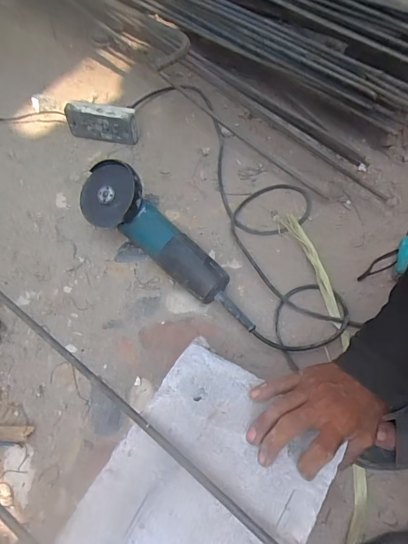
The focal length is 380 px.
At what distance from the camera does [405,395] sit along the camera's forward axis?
1.503 ft

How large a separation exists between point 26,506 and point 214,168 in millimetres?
585

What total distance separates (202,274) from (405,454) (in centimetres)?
33.0

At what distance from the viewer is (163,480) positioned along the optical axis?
0.37 m

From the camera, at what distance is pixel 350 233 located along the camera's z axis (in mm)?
623

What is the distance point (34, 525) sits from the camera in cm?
44.3

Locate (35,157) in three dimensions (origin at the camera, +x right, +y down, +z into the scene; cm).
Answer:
(-33.6, -22.9, 75.5)

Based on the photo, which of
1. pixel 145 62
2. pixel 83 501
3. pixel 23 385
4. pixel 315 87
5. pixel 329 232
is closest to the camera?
pixel 83 501

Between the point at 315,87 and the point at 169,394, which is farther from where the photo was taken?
the point at 315,87

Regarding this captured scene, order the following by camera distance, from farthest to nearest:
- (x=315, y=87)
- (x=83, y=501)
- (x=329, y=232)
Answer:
(x=315, y=87)
(x=329, y=232)
(x=83, y=501)

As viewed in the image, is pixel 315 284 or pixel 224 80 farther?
pixel 224 80

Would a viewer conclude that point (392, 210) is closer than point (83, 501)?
No

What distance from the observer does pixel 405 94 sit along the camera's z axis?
633mm

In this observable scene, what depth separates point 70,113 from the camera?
0.72 metres

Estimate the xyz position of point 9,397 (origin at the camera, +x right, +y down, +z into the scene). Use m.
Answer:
(-0.269, 0.173, 0.520)

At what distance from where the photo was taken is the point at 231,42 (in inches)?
28.55

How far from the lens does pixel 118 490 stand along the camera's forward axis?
36.9cm

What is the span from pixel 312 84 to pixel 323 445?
0.61 m

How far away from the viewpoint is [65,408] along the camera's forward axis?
0.51 meters

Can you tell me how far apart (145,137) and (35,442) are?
563mm

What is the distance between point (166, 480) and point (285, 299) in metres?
0.30

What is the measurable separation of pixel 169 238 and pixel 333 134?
1.361ft

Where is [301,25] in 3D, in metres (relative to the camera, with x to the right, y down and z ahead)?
(0.181, -0.456, 0.698)
